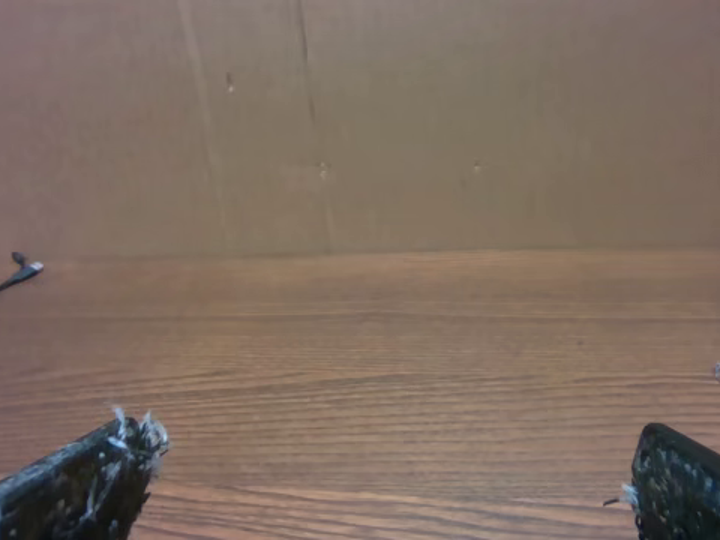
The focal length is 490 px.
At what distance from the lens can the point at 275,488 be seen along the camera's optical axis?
321mm

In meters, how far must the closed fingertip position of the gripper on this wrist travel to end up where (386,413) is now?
0.287

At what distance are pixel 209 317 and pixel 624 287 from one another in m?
0.447

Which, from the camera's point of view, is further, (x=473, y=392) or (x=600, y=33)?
(x=600, y=33)

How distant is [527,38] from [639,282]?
0.293 m

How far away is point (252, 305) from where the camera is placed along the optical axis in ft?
1.817

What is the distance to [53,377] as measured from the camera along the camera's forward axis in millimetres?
468

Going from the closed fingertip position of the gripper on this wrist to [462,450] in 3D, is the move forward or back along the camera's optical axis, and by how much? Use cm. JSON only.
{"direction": "forward", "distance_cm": 23.4}

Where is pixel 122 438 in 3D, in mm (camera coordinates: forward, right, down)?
(90, -42, 30)

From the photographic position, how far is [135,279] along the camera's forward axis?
2.147 ft

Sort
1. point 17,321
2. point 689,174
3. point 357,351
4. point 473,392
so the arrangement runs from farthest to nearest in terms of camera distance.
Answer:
point 17,321 > point 689,174 > point 357,351 > point 473,392

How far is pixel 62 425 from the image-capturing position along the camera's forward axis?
15.92 inches

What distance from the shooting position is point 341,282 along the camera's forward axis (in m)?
0.581

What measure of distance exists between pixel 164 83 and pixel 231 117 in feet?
0.296

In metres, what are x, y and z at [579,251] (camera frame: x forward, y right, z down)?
(0.588, 0.276, -0.024)

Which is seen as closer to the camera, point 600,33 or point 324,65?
point 600,33

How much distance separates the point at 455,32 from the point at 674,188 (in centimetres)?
31.6

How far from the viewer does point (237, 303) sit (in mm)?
561

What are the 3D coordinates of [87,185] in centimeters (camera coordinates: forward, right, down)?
(69.6, -37.2, -11.7)

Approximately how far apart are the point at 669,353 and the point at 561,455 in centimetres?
16.0

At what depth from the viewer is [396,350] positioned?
44.4 centimetres

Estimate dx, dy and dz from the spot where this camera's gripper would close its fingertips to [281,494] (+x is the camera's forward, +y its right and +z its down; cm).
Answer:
(22.2, -5.7, 11.0)

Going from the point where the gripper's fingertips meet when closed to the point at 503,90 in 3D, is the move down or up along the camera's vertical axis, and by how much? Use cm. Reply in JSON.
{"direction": "up", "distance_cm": 23.9}

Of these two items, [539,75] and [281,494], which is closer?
[281,494]

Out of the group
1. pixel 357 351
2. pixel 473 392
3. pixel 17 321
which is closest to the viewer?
pixel 473 392

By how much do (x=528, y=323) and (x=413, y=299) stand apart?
0.127 m

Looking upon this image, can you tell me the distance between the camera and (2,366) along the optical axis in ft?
1.623
